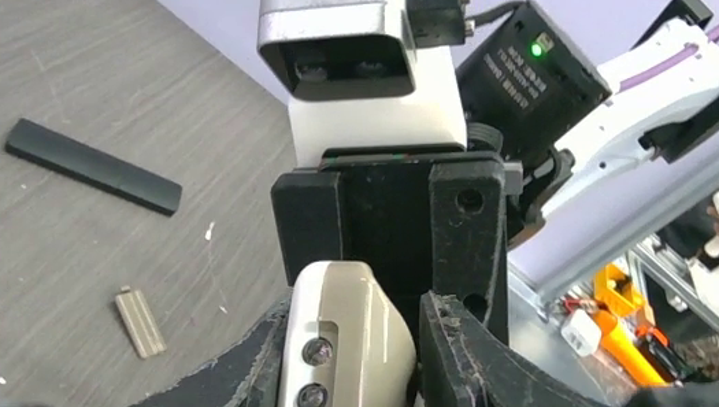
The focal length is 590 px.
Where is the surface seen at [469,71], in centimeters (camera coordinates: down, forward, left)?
(-5.7, 25.8, -4.8)

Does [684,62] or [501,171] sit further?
[684,62]

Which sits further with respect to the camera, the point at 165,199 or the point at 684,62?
the point at 165,199

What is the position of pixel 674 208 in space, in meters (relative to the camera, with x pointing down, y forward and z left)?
(0.007, 0.723, -0.396)

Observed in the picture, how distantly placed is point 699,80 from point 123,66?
1.869 ft

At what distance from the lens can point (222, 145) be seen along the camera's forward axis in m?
0.69

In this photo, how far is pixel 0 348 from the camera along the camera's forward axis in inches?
16.12

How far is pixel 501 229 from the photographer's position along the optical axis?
0.18 m

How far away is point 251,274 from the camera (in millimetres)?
590

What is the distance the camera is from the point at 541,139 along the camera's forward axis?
0.26 metres

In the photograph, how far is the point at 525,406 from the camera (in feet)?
0.24

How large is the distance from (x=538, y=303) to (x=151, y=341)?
1.873ft

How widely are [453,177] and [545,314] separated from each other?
77.2cm

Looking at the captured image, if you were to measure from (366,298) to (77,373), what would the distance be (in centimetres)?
39.4

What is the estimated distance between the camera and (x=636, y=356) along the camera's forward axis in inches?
35.84

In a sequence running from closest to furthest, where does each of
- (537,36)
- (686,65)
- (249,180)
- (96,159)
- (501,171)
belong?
(501,171)
(537,36)
(686,65)
(96,159)
(249,180)

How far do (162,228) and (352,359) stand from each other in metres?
0.49

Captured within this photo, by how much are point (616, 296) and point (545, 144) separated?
0.85 metres

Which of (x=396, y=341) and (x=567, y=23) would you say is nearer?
(x=396, y=341)

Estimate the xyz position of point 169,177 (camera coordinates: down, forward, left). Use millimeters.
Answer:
(-25, 608, 191)

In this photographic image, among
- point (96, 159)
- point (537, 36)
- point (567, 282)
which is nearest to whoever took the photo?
point (537, 36)

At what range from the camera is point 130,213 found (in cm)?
55.1

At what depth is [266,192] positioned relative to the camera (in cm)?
68.5
